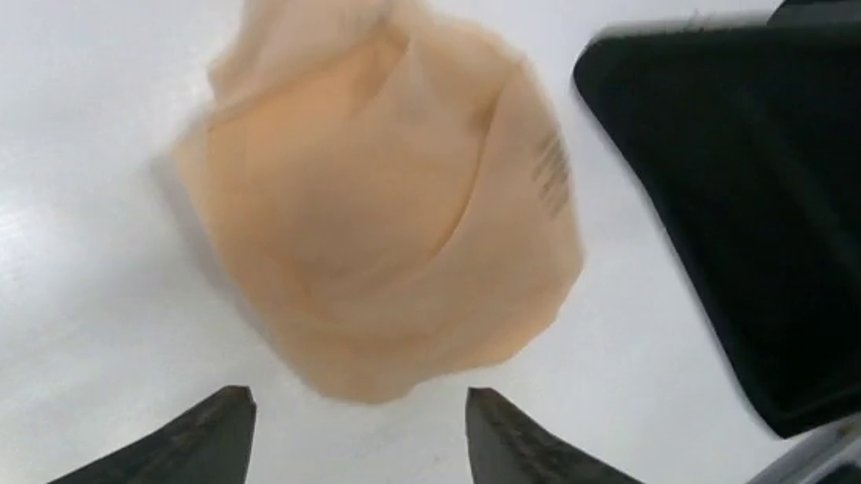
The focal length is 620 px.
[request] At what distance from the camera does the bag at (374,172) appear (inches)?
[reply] approximately 8.8 inches
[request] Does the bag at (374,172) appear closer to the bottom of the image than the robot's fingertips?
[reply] no
